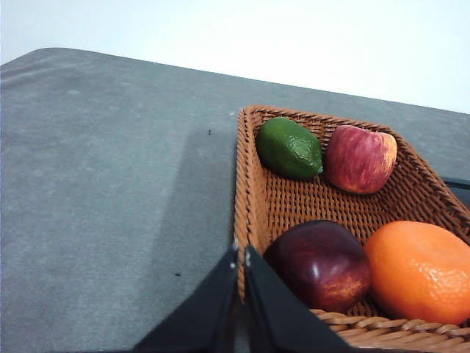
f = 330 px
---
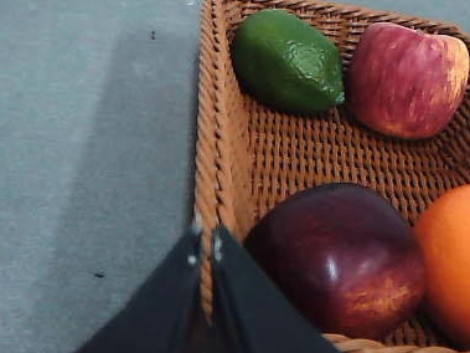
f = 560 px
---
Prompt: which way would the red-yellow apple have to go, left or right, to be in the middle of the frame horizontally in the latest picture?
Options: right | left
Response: left

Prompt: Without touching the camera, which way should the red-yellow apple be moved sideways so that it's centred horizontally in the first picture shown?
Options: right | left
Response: left

